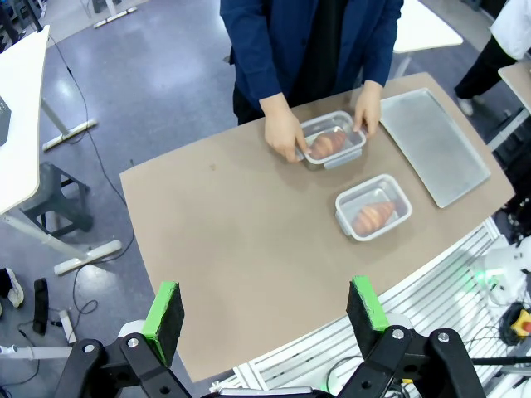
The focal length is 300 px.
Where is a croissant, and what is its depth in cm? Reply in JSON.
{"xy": [373, 215], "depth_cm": 72.0}
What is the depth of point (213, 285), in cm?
69.1
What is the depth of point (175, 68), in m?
2.168
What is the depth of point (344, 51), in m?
0.742
